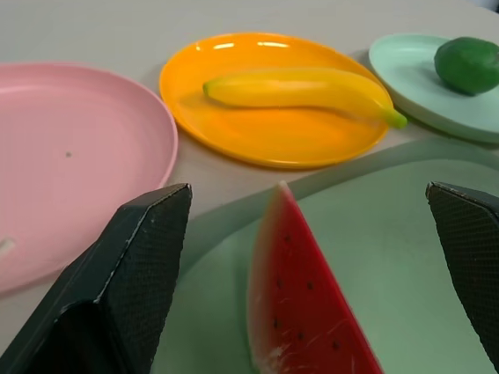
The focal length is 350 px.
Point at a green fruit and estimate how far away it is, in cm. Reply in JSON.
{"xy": [469, 66], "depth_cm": 33.3}
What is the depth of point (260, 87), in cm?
27.6
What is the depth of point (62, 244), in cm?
17.9
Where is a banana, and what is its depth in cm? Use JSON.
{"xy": [336, 90], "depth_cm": 28.7}
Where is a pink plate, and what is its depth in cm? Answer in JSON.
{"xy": [88, 138], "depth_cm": 24.0}
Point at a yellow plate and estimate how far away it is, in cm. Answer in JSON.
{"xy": [288, 138], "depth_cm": 26.8}
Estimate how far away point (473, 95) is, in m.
0.365
